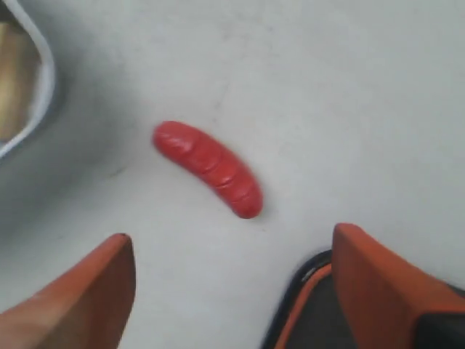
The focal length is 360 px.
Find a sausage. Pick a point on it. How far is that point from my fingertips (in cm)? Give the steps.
Where the fingertips would meet: at (236, 259), depth ≈ 12.0 cm
Sausage: at (183, 143), depth ≈ 23.2 cm
Ahead = object depth - fingertip depth = 23.2 - 12.0 = 11.2 cm
Right of the fingertips ≈ -3.3 cm
Down from the fingertips ≈ -4.4 cm
Distance = √(ahead² + right² + down²) = √(11.2² + (-3.3)² + (-4.4)²) = 12.5 cm
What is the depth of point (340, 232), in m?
0.110
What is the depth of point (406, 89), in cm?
27.4
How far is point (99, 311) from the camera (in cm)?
9.2
